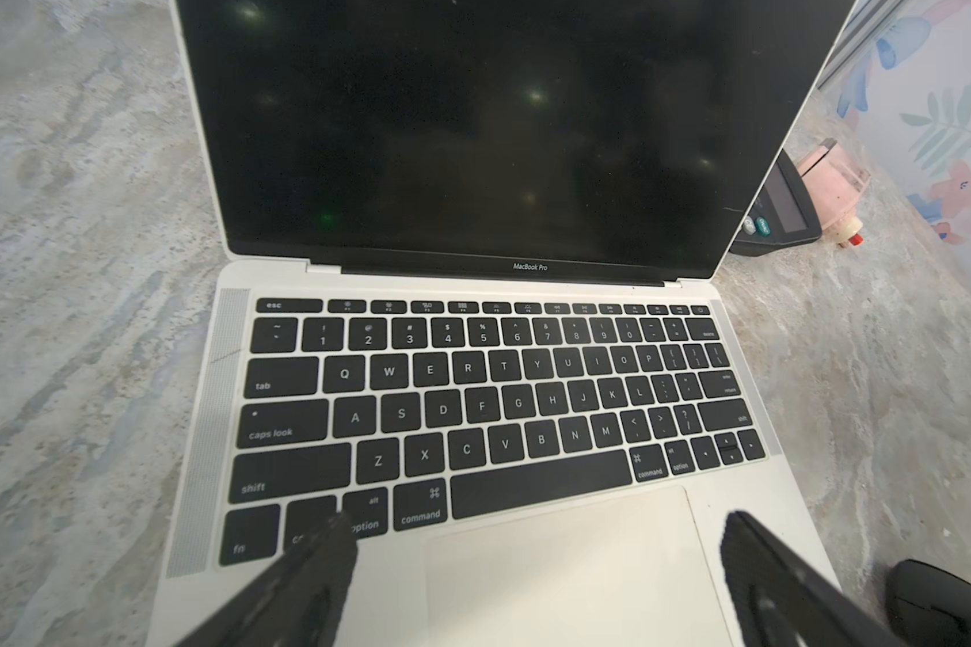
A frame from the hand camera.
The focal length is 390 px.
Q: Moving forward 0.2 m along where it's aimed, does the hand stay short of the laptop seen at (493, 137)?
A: nope
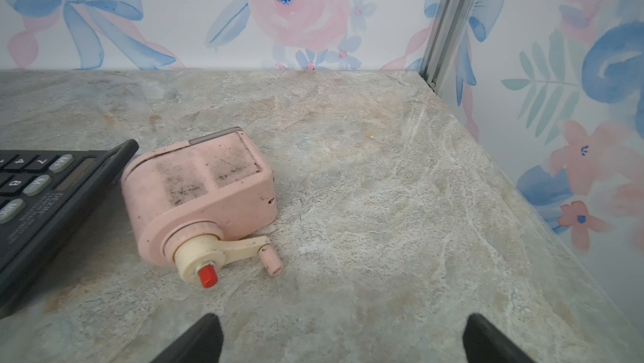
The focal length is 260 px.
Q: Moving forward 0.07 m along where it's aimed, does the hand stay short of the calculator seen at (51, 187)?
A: yep
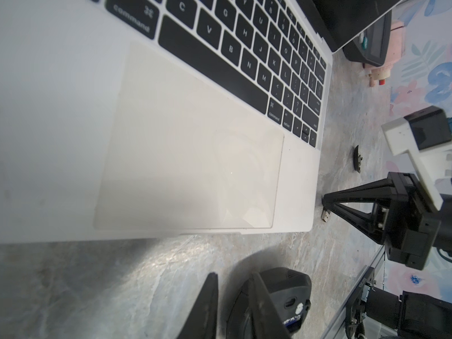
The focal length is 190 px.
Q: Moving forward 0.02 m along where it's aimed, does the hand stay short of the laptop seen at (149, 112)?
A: yep
